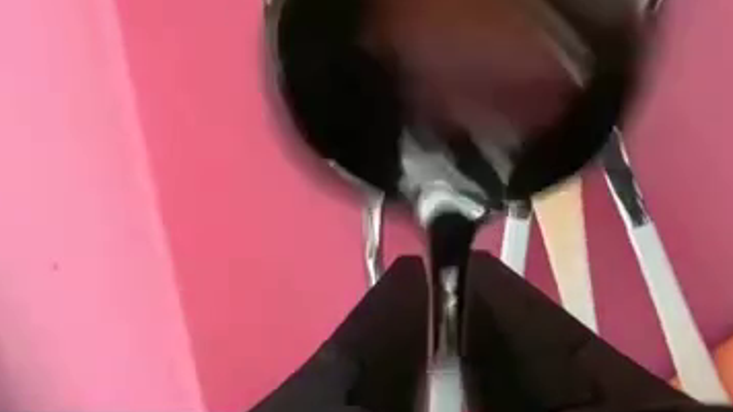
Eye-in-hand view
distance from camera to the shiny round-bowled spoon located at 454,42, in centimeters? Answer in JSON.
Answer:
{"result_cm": 7.6}
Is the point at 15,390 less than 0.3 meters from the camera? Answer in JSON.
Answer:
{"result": true}
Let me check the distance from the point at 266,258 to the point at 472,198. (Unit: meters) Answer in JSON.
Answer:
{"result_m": 0.092}
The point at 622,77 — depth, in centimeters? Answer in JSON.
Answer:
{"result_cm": 7.8}
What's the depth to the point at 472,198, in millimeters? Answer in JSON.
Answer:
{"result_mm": 85}
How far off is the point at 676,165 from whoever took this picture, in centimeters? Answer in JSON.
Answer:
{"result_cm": 12.4}
